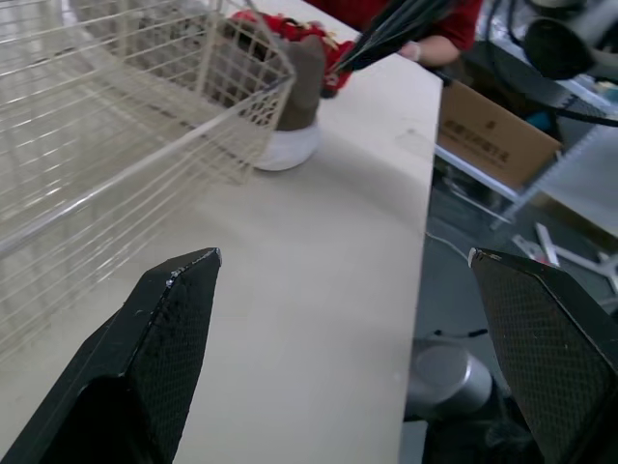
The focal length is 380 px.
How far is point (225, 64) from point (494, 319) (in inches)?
10.82

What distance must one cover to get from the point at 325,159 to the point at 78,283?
0.246 meters

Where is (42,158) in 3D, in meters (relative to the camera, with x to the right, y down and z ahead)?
(-0.177, -0.047, 0.247)

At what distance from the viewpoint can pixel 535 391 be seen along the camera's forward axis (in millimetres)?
73

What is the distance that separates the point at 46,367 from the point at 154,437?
0.158m

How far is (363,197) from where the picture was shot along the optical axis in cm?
36.8

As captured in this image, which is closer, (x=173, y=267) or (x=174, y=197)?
(x=173, y=267)

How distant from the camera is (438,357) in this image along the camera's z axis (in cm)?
42.1

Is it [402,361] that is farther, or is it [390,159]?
[390,159]

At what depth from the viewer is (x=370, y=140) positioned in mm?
442

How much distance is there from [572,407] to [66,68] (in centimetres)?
37.9

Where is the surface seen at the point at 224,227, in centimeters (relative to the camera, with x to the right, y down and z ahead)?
(-6.4, -0.2, 27.6)

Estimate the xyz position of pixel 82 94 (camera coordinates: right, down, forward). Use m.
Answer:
(-0.183, -0.108, 0.298)

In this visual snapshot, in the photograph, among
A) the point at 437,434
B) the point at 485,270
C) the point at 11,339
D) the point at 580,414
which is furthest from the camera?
the point at 437,434

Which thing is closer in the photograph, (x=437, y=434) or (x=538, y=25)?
(x=538, y=25)

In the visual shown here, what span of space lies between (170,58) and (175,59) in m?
0.015

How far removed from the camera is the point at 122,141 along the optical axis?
0.285 m

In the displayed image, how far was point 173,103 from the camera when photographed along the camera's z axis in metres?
0.317

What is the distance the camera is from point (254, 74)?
28.6 cm

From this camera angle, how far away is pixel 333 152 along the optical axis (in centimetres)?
39.4

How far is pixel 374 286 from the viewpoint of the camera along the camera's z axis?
0.300 metres

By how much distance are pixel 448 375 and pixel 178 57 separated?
39.8 centimetres

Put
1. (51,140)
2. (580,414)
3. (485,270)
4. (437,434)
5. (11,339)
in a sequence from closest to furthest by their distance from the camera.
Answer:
(580,414) < (485,270) < (11,339) < (51,140) < (437,434)
